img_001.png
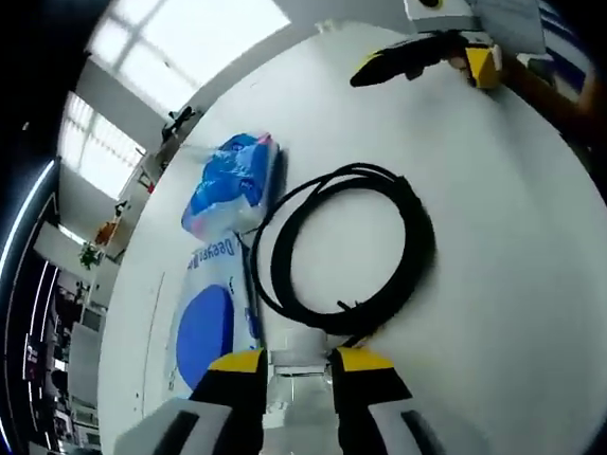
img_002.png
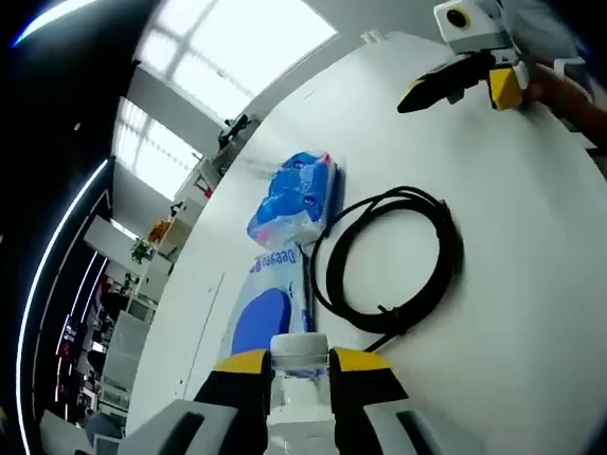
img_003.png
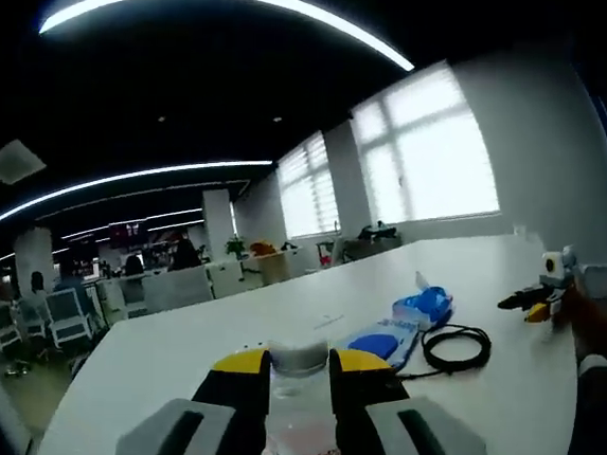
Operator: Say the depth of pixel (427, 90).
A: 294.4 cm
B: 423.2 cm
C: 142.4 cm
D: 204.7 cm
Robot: D
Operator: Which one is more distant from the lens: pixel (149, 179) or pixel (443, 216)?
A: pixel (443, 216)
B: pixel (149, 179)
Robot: B
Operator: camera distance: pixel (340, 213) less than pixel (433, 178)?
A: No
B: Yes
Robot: A
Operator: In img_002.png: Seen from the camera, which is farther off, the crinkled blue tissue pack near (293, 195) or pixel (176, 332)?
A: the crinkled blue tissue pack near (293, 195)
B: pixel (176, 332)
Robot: B
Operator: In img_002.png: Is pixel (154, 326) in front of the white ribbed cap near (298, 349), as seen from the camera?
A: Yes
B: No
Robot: B
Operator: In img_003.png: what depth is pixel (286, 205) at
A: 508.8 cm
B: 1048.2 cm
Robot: A
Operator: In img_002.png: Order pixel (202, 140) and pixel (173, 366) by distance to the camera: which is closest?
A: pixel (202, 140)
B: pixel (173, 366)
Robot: B
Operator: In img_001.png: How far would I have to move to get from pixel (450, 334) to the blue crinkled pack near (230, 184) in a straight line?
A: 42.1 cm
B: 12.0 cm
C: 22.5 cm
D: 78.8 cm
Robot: C
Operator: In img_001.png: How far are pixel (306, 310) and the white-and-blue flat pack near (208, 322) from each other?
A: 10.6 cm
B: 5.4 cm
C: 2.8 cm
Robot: A
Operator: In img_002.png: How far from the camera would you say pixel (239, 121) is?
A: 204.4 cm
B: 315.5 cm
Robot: A
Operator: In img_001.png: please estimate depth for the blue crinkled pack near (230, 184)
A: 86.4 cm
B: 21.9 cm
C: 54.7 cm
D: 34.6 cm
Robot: B
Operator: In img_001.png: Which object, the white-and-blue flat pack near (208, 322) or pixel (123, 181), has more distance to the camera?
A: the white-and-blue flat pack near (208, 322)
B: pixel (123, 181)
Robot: B
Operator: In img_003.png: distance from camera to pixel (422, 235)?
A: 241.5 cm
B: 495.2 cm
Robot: A
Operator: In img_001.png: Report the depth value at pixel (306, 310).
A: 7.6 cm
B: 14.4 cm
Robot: B
